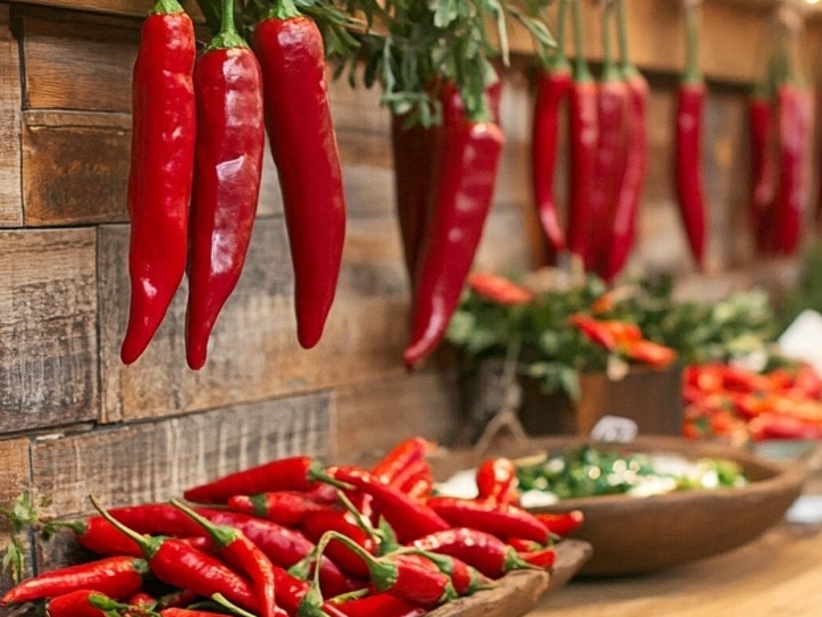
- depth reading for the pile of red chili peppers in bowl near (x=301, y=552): 1.3 meters
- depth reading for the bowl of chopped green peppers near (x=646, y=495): 1.6 meters
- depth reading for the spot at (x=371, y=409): 1.7 meters
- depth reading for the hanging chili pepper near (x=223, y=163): 1.3 meters
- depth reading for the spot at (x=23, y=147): 1.4 meters
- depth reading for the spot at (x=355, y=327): 1.7 meters
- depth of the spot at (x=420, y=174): 1.6 meters
